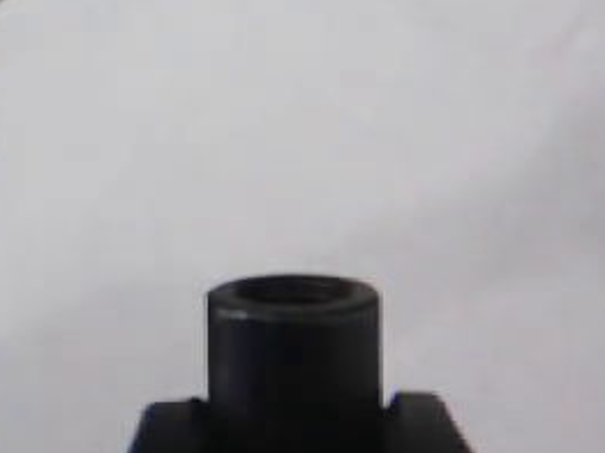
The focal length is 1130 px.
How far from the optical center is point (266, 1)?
555 millimetres

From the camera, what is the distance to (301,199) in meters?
0.47

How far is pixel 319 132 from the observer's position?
486mm

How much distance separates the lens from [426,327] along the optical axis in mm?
405

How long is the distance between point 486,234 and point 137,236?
177mm

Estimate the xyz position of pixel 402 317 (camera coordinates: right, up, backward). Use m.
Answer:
(0.036, -0.033, -0.412)

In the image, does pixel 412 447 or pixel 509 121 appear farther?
pixel 509 121

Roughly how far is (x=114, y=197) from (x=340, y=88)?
127mm

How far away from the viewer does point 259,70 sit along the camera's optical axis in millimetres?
530

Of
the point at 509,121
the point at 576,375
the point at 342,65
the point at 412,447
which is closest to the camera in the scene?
the point at 412,447

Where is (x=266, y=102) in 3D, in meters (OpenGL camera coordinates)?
(-0.016, 0.057, -0.514)

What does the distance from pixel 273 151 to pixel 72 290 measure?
115 mm

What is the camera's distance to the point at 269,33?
21.28 inches

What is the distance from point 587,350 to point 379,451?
275 mm

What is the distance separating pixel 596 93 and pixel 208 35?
0.22m

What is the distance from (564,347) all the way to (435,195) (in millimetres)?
86

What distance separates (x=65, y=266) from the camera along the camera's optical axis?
53.2cm

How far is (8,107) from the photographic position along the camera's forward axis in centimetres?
63.4

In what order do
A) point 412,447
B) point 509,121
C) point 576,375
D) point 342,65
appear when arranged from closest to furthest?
point 412,447 < point 576,375 < point 509,121 < point 342,65

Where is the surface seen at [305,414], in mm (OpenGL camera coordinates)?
(0, -17, -105)

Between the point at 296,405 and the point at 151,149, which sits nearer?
the point at 296,405

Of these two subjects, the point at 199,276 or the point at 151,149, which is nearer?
the point at 199,276

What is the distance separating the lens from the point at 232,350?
0.352ft
